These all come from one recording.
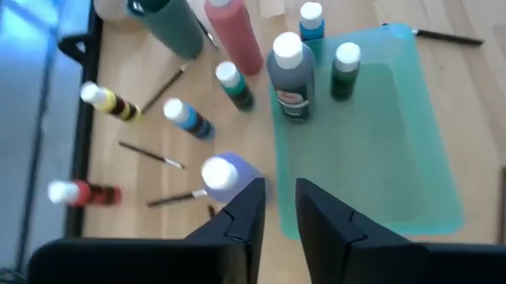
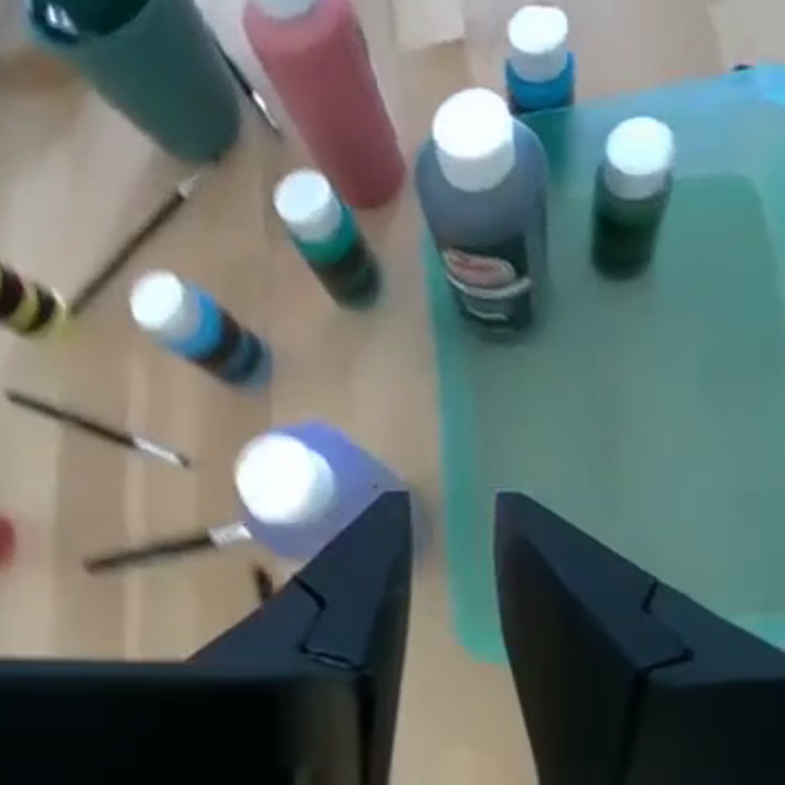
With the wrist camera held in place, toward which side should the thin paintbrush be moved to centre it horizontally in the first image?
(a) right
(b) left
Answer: (a) right
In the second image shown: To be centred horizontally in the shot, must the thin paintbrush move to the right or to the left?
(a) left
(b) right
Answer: (b) right
